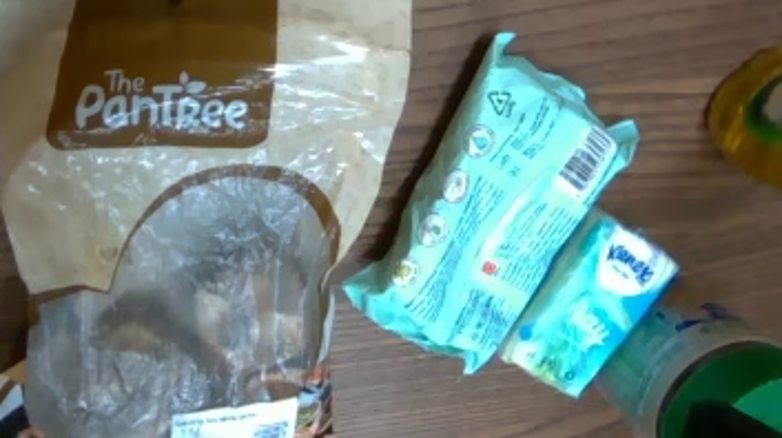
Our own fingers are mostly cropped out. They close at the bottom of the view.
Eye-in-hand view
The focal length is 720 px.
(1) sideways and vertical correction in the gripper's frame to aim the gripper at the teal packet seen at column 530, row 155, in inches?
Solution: 3.2 right, 1.7 down
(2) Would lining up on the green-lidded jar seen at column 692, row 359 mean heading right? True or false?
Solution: True
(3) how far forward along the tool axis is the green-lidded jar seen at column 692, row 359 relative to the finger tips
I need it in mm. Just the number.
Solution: 152
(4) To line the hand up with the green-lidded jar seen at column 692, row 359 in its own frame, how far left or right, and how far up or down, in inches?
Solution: 5.7 right, 4.6 down
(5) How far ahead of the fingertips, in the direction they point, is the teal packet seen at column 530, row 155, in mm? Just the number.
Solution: 186
